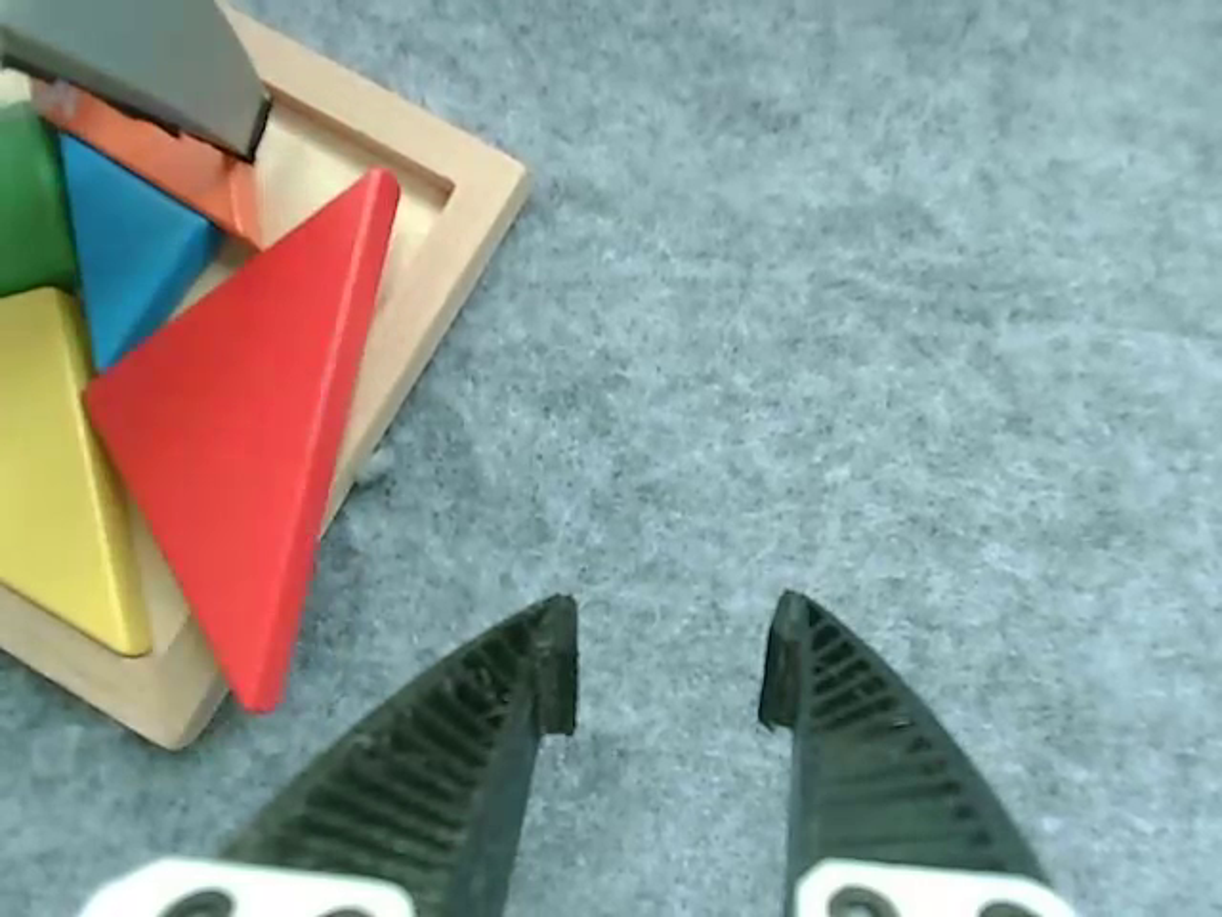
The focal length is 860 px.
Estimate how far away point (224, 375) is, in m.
0.143
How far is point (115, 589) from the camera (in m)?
0.148
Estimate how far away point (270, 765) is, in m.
0.153
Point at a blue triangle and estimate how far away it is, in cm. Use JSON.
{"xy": [146, 247], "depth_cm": 15.6}
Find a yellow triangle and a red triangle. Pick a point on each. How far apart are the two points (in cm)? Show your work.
Yellow triangle: at (65, 535), depth ≈ 15.0 cm
Red triangle: at (222, 415), depth ≈ 14.1 cm
Gap across the image ≈ 3.7 cm
Depth gap = 15.0 - 14.1 = 0.9 cm
Straight-line distance = √(gap across the image² + depth gap²) = √(3.7² + 0.9²) = 3.8 cm
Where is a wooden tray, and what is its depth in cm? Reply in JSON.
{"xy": [337, 125], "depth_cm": 16.2}
